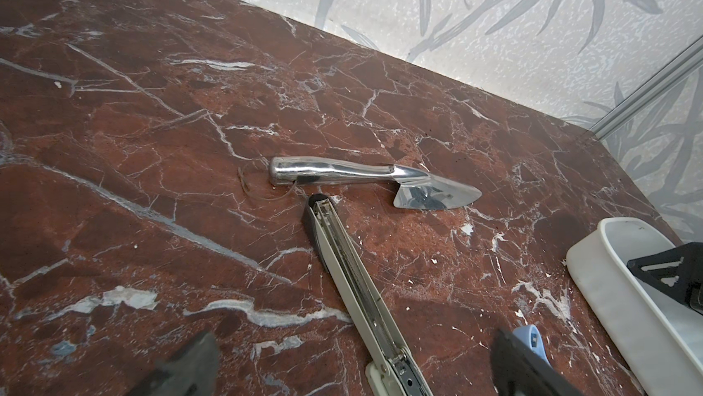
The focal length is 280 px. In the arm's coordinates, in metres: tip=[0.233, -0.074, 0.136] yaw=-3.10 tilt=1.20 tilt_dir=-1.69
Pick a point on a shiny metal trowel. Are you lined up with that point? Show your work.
Shiny metal trowel: pixel (426, 190)
Going straight down, the gripper lands at: (279, 395)
Gap right in the image ≈ 0.144 m
Gap up in the image ≈ 0.192 m
Image right, in the arm's axes = (cos(yaw), sin(yaw)) = (cos(-3.10), sin(-3.10)) = (-0.999, -0.042)
Image up, in the arm's axes = (-sin(yaw), cos(yaw)) = (0.042, -0.999)
Move = gap right × image right + gap up × image up = 0.144 × (-0.999, -0.042) + 0.192 × (0.042, -0.999) = (-0.136, -0.198) m
New position = tip + move = (0.233, -0.074) + (-0.136, -0.198) = (0.097, -0.272) m
Distance to move = √((-0.136)² + (-0.198)²) = 0.240 m
Lined up (within 0.02 m)? 0.240 ≥ 0.02, so no
